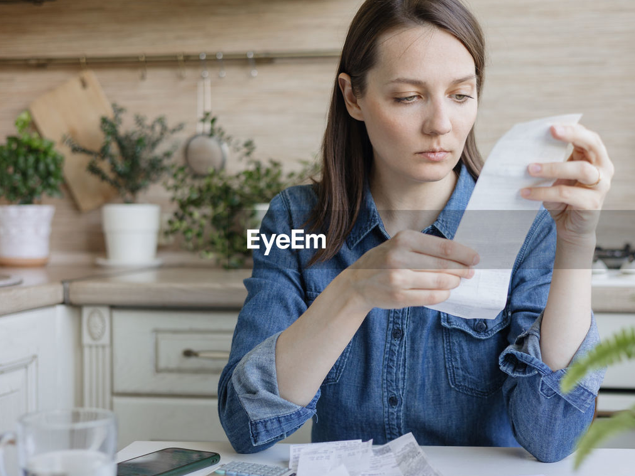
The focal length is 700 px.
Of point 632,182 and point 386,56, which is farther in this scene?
point 632,182

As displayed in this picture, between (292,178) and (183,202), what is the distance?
315mm

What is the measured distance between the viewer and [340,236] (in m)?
1.16

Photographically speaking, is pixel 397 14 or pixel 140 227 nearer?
pixel 397 14

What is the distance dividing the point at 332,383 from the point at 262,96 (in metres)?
1.20

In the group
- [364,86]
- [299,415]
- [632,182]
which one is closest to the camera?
[299,415]

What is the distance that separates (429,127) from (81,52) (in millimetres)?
1550

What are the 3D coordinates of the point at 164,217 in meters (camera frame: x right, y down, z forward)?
(-0.47, -0.06, 2.16)

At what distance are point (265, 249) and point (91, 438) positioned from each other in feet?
2.09

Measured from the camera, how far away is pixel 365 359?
44.2 inches

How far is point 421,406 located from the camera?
1.09 metres

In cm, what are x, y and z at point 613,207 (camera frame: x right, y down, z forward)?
(83, -9, 194)

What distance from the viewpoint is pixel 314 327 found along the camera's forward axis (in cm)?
89

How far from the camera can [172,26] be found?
2150 mm

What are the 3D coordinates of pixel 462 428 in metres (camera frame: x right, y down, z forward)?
(0.23, 0.30, 1.09)

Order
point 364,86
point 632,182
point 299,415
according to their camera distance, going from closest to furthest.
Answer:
point 299,415, point 364,86, point 632,182

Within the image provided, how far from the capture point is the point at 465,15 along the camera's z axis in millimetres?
1085

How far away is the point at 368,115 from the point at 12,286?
0.89 metres

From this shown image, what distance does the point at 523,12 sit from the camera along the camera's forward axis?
1958 millimetres

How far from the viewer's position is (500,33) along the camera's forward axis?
6.46ft

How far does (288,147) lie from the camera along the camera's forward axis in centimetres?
210

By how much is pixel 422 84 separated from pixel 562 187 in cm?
30
